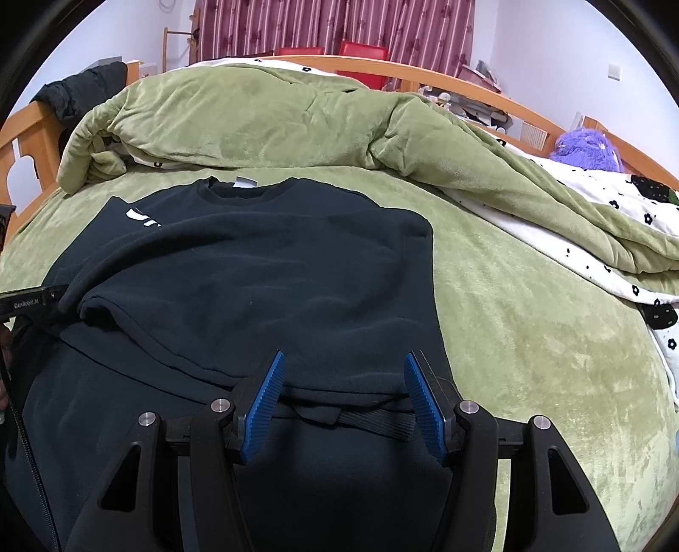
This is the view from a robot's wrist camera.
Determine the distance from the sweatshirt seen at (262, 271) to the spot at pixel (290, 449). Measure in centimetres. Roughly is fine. 16 centimetres
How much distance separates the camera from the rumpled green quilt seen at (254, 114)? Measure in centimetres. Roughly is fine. 44 centimetres
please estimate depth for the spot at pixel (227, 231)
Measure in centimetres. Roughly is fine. 25 centimetres
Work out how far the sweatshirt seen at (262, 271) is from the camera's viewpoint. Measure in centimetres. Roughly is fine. 23 centimetres
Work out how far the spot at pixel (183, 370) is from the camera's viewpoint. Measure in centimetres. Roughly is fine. 16 centimetres
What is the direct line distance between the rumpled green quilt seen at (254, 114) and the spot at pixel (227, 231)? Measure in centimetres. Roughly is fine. 37 centimetres
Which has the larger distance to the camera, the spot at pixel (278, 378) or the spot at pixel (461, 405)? the spot at pixel (278, 378)
